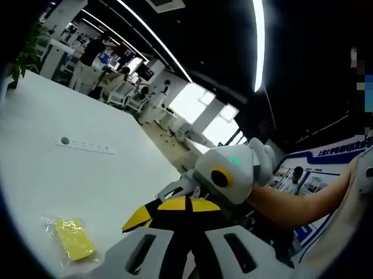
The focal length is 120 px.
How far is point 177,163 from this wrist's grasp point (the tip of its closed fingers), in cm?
308.6

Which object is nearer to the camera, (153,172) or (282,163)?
(153,172)

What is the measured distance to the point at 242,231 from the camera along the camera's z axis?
48 mm

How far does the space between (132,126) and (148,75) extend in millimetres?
3047

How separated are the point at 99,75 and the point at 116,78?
65.8cm

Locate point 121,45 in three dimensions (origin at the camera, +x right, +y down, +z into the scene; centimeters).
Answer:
(-168.6, -237.1, 206.2)

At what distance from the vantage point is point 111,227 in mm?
220

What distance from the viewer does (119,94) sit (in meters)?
2.228

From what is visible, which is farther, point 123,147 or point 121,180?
point 123,147

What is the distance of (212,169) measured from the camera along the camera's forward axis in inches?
4.97

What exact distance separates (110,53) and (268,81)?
17.612 feet

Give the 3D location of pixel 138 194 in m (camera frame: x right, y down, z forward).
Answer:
(-0.191, 0.212, 0.413)

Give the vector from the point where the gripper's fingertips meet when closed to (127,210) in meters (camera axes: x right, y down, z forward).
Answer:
(-0.192, 0.177, 0.189)

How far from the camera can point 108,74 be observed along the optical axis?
2.246m

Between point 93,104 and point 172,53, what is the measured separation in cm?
426.7

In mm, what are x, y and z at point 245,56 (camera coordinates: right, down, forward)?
(1275, -1867, 2082)

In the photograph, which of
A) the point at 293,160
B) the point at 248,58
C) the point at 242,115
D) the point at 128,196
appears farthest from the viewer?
the point at 293,160

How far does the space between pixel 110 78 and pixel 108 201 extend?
9.392ft

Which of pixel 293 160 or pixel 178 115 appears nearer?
pixel 293 160

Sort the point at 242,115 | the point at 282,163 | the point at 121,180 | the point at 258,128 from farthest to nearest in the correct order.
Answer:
the point at 282,163
the point at 258,128
the point at 242,115
the point at 121,180

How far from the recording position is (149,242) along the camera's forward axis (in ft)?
0.148

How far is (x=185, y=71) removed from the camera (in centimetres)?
476.6

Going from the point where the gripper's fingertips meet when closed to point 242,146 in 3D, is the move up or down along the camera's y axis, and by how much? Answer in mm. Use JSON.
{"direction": "up", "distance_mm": 42}

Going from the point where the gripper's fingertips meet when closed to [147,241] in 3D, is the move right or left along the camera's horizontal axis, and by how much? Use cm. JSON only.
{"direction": "left", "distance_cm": 1.9}

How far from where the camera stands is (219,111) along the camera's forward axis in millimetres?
5063

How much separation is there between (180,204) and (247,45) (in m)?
2.800

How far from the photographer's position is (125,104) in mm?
2810
